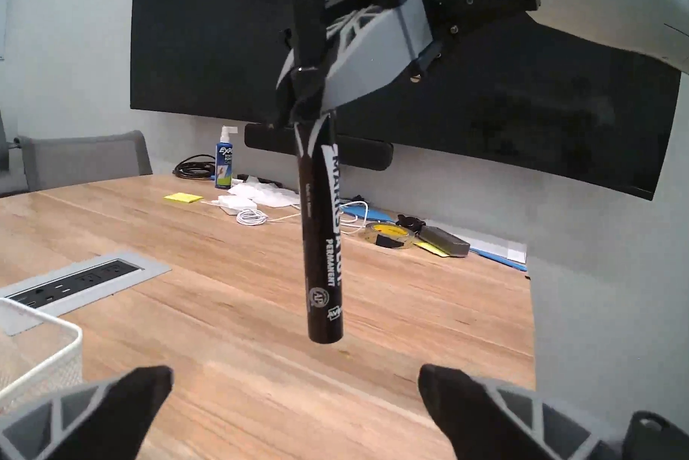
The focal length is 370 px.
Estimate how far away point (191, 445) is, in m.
0.28
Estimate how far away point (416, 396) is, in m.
0.36
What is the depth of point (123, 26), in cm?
138.6
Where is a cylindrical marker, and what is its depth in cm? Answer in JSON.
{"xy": [313, 137], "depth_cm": 14.8}
